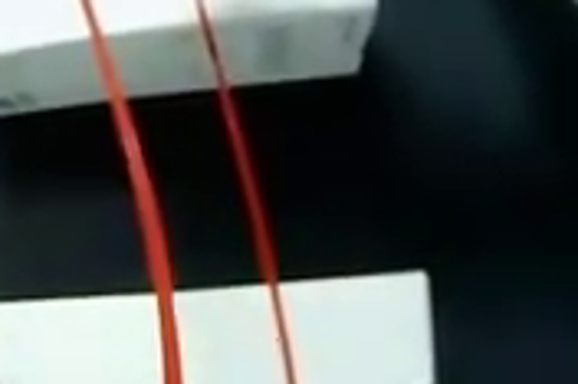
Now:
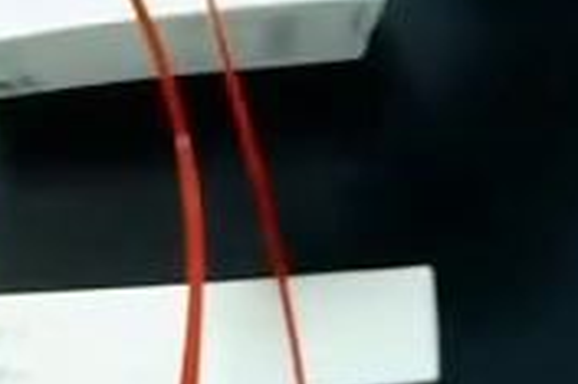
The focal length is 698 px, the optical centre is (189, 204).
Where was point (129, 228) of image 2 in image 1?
[124, 238]
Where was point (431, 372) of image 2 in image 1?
[427, 378]
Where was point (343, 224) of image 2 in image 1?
[339, 237]
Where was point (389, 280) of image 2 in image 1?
[382, 286]
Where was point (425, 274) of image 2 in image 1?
[419, 279]
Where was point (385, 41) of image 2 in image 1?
[379, 55]
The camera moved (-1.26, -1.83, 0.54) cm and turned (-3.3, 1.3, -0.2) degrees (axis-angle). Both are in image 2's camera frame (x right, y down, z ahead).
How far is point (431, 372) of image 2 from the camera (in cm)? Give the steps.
Same point in image 1: (427, 378)
Lens distortion: too large to triangulate
Depth ≈ 34.5 cm
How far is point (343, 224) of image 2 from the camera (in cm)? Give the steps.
Same point in image 1: (339, 237)
Lens distortion: small
Corrected for the turn = (339, 237) rotated by (3.3, -1.3, 0.2) degrees = (322, 197)
Parallax in y = 197 - 224 = -27 px
Pixels from centre = 197 - 204 = -7 px
Depth = (focal length · move down - pixels from centre · move ahead) / parallax = (698 · (-1.83) - (-7) · 0.54) / (-27) = (-1277.34 - (-3.78)) / (-27) = -1273.56 / (-27) = 47.2 cm
